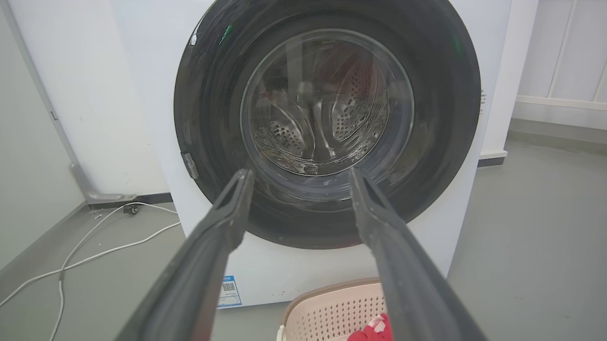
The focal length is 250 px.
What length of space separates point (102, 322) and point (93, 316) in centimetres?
4.3

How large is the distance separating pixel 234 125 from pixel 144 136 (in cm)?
79.0

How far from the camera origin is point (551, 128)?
1.40 metres

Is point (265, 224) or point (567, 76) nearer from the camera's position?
point (265, 224)

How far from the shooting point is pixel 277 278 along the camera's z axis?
594mm

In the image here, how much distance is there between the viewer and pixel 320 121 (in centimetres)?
48.0

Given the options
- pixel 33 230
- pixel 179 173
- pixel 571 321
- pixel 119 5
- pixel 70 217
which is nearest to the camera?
pixel 119 5

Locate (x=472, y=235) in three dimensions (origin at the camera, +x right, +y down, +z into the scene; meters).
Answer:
(0.563, 0.219, 0.818)

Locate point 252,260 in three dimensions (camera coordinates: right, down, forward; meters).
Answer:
(-0.114, 0.202, 0.562)

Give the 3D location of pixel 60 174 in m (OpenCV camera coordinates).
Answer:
(-1.004, 0.016, 0.993)

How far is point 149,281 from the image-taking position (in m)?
0.75

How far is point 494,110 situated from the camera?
1064 millimetres

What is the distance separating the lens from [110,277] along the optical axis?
2.631 ft

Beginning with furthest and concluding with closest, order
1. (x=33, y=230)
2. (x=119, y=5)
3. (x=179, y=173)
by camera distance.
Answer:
1. (x=33, y=230)
2. (x=179, y=173)
3. (x=119, y=5)

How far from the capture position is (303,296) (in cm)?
51.2

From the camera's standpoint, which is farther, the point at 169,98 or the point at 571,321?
the point at 571,321

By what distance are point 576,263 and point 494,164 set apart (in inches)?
24.50

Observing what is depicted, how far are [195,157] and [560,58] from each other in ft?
6.49

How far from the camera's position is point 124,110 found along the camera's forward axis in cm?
95.8

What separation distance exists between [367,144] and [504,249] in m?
0.63

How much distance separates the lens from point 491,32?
0.38m

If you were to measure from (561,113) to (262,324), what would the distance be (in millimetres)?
2001
